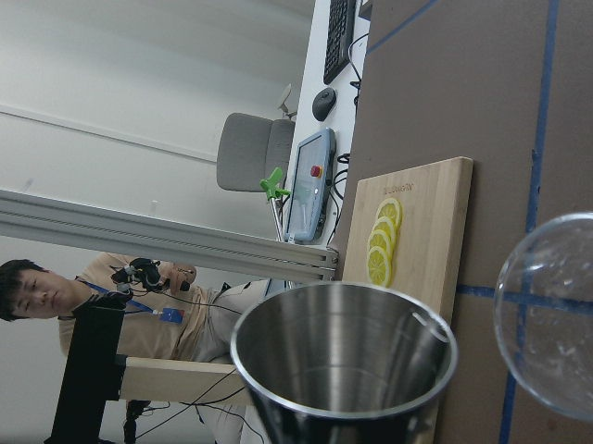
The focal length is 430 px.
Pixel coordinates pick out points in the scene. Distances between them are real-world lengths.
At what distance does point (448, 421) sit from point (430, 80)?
1.380 ft

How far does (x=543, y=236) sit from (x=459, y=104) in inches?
15.85

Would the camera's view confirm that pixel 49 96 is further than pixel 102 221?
Yes

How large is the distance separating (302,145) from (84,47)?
1.859 m

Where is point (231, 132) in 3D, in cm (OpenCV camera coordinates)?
(-34.7, -48.5, 227.2)

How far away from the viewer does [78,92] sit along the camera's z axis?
7.897 ft

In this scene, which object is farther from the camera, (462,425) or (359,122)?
(359,122)

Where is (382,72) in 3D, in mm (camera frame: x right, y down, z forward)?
(142, -253, 717)

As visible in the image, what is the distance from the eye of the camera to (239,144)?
2.276m

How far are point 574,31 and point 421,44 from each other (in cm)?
26.2

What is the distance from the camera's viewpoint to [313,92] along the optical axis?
1377 millimetres

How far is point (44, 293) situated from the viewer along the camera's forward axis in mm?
1492

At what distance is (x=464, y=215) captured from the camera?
0.465m

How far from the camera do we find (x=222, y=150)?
2241mm

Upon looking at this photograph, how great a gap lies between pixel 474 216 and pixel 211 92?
246.7 cm

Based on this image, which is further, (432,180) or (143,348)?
(143,348)

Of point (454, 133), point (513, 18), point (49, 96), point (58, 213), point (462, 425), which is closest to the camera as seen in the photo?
point (462, 425)

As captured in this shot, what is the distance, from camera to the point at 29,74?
2330 millimetres

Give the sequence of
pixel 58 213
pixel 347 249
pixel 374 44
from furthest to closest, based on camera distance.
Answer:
pixel 374 44 → pixel 347 249 → pixel 58 213

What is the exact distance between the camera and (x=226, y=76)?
8.908 feet

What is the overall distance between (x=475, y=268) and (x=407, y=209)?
0.431ft

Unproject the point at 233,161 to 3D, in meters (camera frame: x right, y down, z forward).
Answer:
(-0.328, -0.329, 2.243)

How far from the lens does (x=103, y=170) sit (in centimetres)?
242.5
